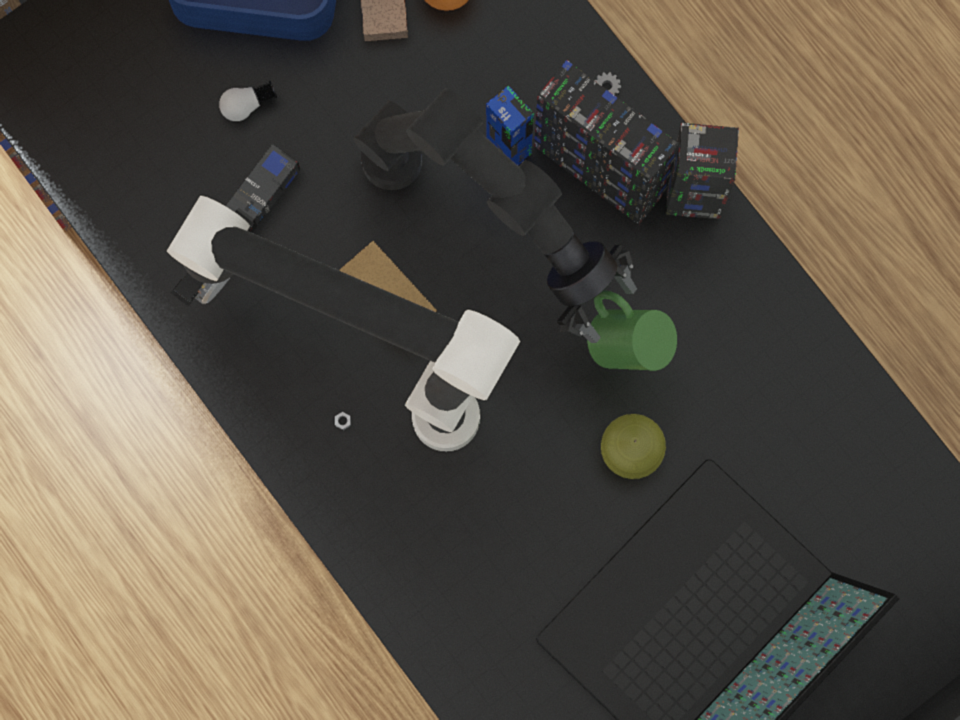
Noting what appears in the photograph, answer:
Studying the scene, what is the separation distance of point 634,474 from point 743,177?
121.3cm

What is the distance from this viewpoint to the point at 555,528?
117.31 inches

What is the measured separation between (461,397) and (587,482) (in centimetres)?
39.7

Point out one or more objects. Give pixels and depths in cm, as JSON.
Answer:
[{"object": "box", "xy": [510, 125], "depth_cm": 289.0}]

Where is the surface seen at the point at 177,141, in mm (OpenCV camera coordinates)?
(-400, -289, 3080)

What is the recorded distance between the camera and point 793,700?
2.746 m

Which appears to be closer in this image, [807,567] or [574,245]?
[574,245]

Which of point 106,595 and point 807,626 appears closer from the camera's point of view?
point 807,626

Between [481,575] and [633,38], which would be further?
[633,38]

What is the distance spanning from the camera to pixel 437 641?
9.688ft

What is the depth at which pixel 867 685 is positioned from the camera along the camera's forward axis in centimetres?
294.0

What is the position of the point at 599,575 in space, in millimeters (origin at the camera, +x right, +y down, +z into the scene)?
(152, 273, 2956)

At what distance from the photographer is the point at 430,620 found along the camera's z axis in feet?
9.704

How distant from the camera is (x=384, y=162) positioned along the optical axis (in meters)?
2.930

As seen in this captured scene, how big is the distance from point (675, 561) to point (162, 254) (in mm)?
777

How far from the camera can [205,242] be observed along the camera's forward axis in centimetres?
259.3

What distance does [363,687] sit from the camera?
3866 millimetres

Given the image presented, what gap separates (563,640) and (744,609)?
0.232m
